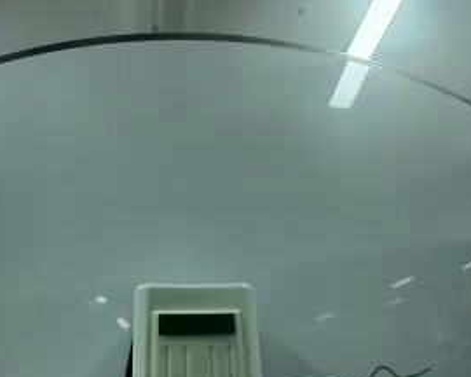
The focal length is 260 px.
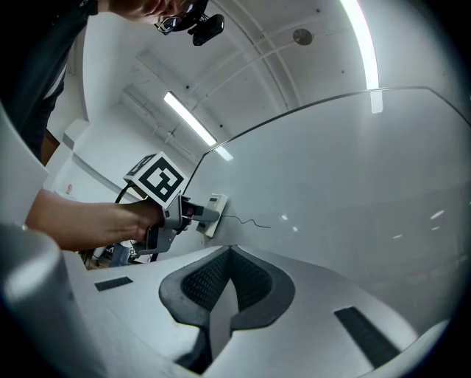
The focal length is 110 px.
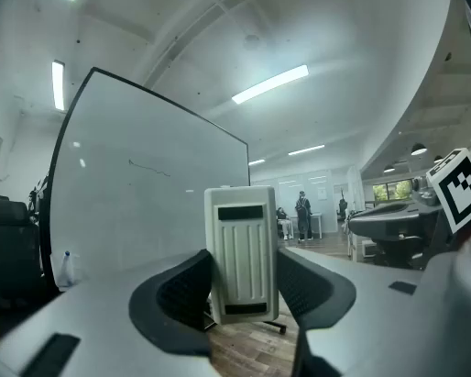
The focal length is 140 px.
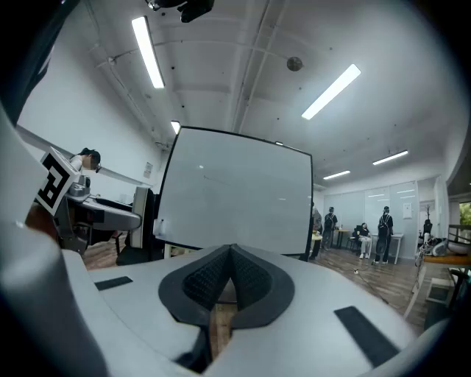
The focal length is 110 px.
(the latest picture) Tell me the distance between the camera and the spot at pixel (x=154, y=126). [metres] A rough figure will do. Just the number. 2.79
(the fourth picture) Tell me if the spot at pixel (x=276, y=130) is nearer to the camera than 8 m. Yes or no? Yes
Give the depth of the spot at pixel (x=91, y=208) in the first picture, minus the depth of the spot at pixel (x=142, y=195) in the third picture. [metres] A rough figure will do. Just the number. -0.39
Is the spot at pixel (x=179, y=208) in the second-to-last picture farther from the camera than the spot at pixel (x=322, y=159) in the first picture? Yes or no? Yes
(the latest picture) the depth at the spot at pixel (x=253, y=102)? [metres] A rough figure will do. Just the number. 2.38
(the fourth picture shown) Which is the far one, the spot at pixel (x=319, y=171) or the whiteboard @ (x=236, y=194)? spot at pixel (x=319, y=171)
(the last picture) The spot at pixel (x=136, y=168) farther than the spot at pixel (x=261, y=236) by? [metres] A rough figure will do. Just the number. 2.21
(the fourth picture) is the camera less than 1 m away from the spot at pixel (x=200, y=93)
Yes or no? No
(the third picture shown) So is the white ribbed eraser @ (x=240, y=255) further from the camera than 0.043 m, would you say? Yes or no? Yes
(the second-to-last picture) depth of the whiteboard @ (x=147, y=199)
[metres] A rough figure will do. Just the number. 0.55
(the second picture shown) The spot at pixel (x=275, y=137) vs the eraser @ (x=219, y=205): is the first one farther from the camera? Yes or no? Yes
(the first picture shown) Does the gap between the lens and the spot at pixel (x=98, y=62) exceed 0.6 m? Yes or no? No
